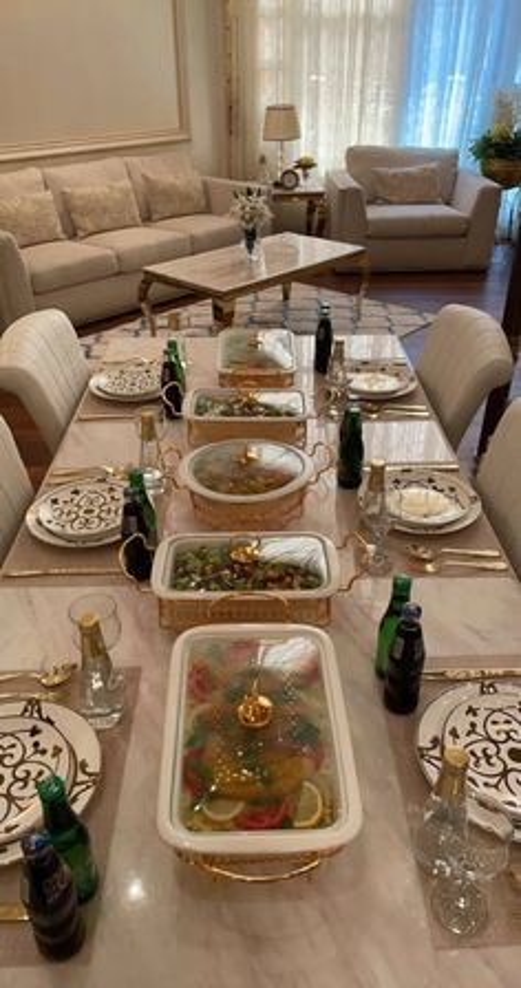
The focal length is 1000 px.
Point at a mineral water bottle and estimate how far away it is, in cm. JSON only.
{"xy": [442, 814], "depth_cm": 129.9}
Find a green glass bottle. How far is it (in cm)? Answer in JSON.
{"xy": [69, 836], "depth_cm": 124.4}
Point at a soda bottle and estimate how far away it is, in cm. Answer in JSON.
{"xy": [49, 898], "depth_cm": 115.6}
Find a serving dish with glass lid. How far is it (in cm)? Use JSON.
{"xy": [257, 753], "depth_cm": 136.7}
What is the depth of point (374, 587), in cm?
179.3
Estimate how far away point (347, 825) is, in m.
1.23
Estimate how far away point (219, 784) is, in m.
1.32
